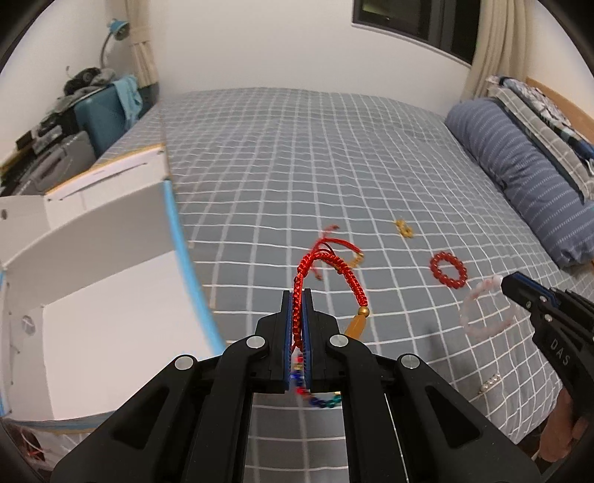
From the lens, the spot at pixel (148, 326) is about 9 in away.
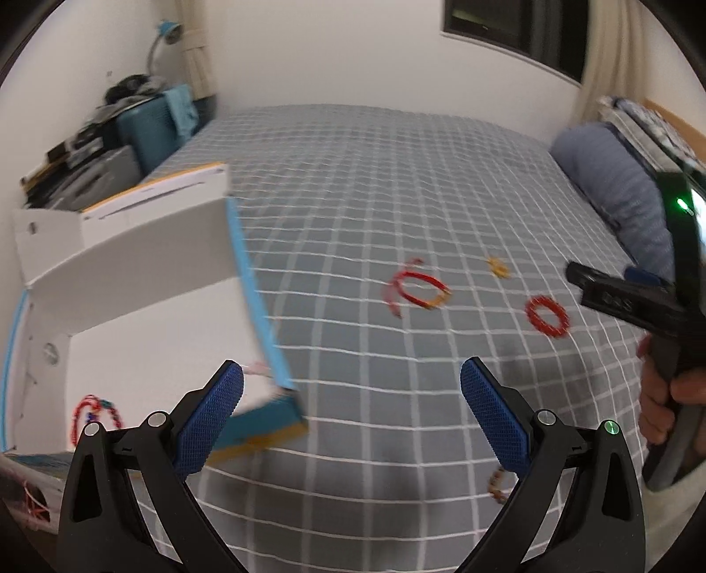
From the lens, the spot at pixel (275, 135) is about 31 in away.
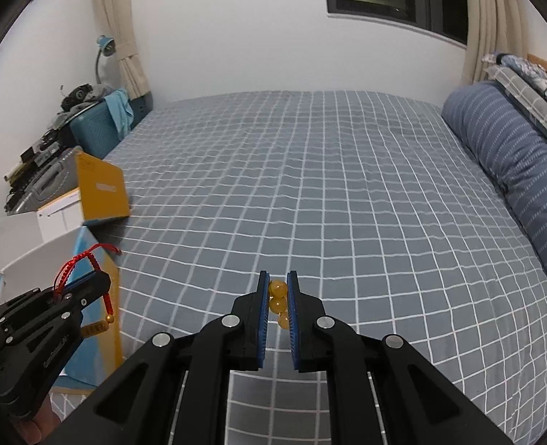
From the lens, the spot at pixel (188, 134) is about 30 in away.
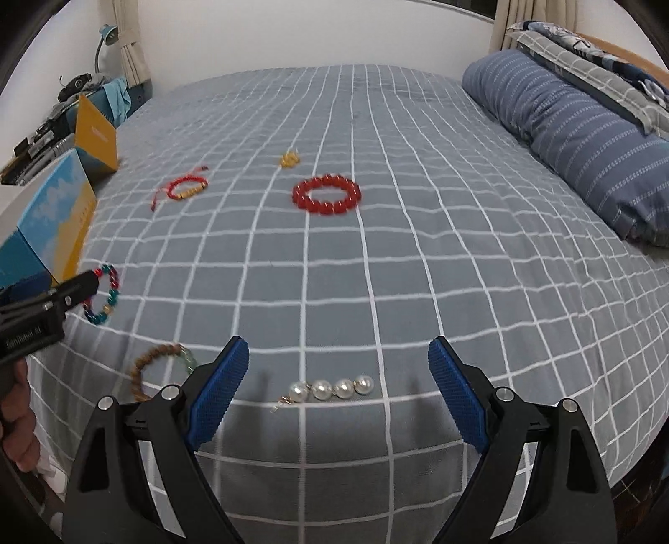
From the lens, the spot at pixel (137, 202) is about 11 in away.
